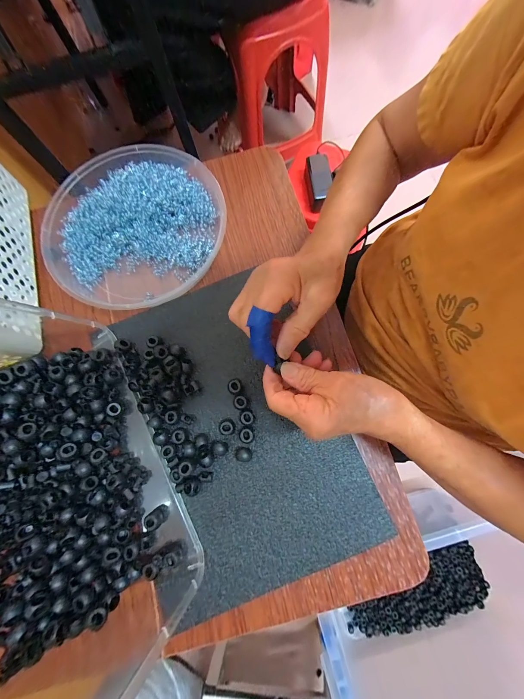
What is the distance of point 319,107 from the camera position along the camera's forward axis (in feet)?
2.648

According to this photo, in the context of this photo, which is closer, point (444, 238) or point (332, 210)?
point (444, 238)

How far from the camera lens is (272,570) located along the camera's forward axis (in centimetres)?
25.4

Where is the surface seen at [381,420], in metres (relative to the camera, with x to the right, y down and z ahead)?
(0.093, 0.056, 0.195)

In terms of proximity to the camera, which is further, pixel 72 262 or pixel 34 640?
pixel 72 262

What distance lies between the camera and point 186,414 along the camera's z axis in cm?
28.8

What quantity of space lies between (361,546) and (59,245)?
20.07 inches

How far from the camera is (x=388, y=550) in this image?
0.865ft

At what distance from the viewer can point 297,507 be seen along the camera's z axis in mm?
265

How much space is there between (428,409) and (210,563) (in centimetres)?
29.9

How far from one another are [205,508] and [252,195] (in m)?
0.410

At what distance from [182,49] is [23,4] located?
65.2 cm

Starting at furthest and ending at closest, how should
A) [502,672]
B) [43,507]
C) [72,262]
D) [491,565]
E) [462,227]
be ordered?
[491,565] → [502,672] → [72,262] → [43,507] → [462,227]

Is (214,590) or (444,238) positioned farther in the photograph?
(214,590)

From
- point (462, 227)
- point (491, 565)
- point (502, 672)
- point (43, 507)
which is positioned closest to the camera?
point (462, 227)

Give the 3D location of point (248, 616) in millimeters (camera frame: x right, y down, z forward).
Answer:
(-14, 274, 258)

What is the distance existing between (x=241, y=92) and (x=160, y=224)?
718mm

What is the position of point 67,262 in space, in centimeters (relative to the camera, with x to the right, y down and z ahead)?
(-26.1, -11.7, 33.5)

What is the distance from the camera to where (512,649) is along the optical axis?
24.70 inches

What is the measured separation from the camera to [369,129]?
287mm

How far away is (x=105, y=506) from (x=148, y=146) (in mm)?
452

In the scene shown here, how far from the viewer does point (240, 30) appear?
59.8 centimetres

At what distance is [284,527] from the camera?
261 mm
